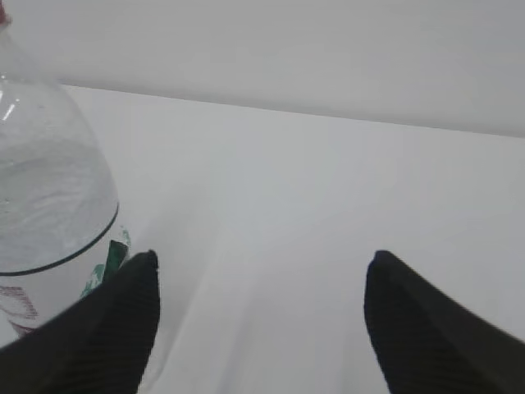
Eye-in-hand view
Q: left/right distance from the fingertips to the bottle
In millimeters, please.
A: left by 74 millimeters
Q: Would the bottle remain out ahead of the end effector after it moves 60 millimeters forward? Yes or no?
A: no
